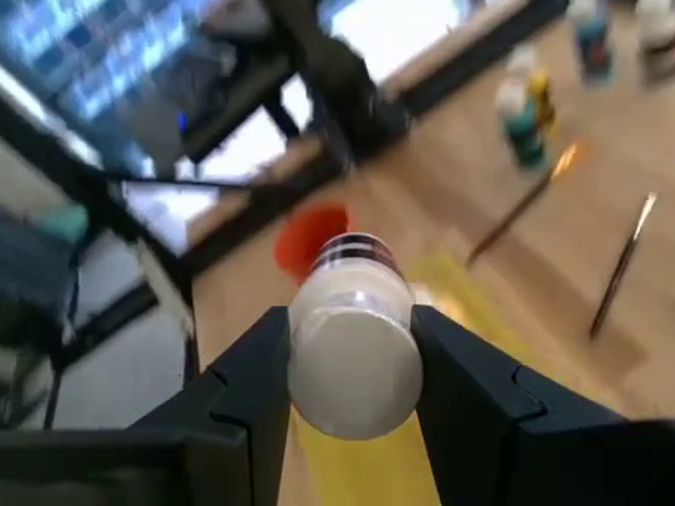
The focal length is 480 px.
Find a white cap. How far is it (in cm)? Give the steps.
Location: (355, 361)
Edge pixels: (347, 439), (363, 310)
Size in the image = √((363 - 347)² + (439 - 310)²) = 130 px
True size ≈ 2.6 cm
Distance = focal length × true size / size in the image = 480 × 2.6 / 130 = 9.6 cm
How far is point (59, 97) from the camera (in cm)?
346.4
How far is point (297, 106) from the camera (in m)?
1.02
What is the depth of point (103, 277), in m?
3.12
